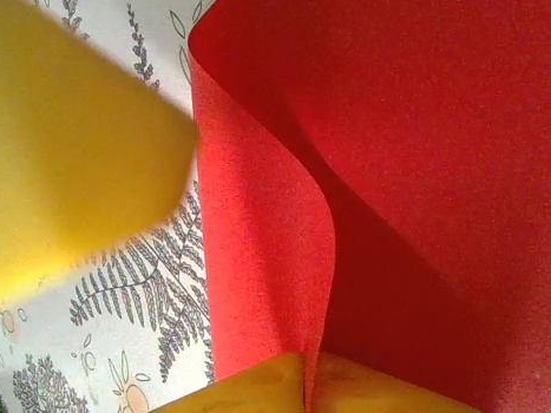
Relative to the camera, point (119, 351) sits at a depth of 14 cm.
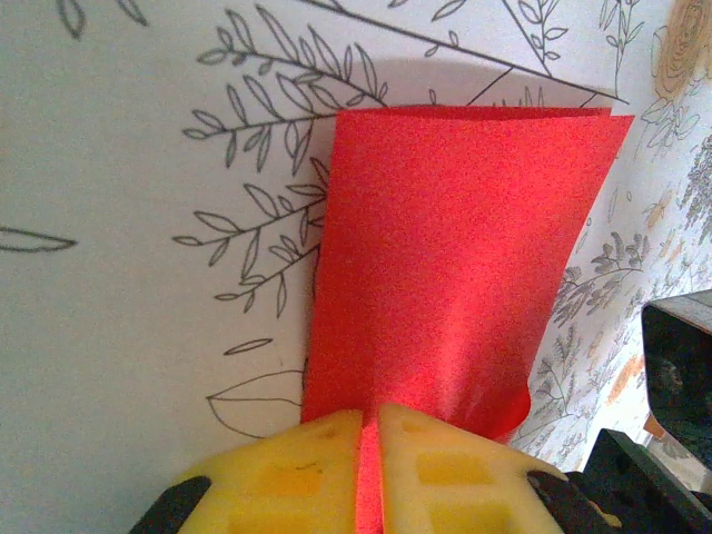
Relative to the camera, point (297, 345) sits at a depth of 7 cm.
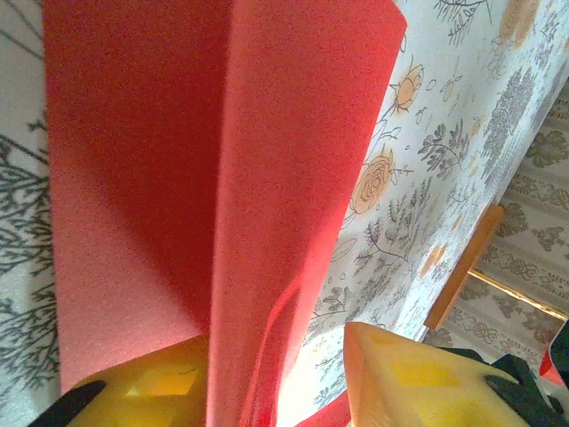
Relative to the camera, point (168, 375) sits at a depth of 7 cm.
